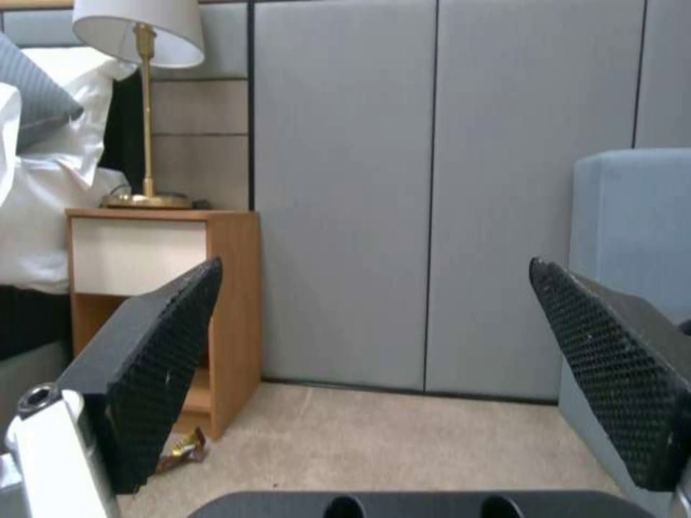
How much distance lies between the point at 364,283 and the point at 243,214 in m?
0.394

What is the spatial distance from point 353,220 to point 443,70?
41.0cm

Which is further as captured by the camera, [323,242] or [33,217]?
[323,242]

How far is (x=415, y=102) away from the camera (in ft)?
3.294

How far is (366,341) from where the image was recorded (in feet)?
3.672

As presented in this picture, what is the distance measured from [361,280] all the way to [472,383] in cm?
41.8

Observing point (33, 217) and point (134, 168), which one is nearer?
point (33, 217)

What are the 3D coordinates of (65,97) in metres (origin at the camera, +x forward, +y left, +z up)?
(0.865, 0.695, 0.304)

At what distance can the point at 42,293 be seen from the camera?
842 mm

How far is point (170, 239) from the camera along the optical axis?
82.6 centimetres

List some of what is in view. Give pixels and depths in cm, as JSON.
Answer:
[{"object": "wrapper", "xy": [182, 452], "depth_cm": 80.7}]

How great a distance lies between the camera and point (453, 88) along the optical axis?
981 mm

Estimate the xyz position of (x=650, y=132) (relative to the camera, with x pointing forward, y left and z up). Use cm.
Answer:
(90.9, -80.4, 25.3)

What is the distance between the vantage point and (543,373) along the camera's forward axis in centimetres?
103.8

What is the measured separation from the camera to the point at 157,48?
1.010 metres

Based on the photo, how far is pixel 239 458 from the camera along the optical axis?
816mm

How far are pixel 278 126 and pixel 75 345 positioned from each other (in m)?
0.709
